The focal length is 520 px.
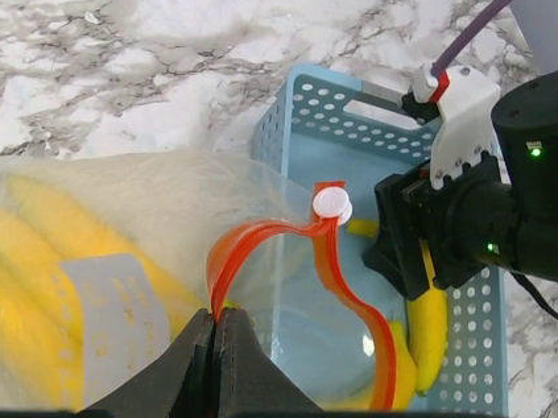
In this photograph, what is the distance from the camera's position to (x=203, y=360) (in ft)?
0.338

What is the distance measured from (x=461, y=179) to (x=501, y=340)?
15.0cm

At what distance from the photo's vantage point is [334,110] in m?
0.443

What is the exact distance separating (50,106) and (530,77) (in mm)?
563

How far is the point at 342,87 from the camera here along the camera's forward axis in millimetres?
410

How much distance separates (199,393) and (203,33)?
0.435m

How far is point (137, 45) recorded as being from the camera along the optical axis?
17.28 inches

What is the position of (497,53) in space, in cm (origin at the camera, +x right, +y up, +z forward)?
(26.0, 18.4, 65.2)

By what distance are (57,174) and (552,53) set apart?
2.061 feet

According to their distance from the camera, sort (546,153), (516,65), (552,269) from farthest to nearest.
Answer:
(516,65), (552,269), (546,153)

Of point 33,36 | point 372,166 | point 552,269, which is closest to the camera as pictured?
point 552,269

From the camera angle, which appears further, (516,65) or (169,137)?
(516,65)

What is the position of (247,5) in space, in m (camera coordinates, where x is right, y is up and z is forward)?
(-0.031, 0.189, 0.501)

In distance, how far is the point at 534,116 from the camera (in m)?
0.270

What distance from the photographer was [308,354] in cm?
42.6

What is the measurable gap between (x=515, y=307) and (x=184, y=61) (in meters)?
0.417

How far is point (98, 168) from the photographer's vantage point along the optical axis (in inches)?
14.91

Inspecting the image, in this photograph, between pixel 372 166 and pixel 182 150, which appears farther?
pixel 372 166

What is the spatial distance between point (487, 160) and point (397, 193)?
0.224ft

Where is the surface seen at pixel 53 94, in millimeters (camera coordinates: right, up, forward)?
(-174, 88, 395)

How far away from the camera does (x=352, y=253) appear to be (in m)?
0.474

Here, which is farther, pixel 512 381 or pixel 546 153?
pixel 512 381

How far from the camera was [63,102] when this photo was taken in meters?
0.397
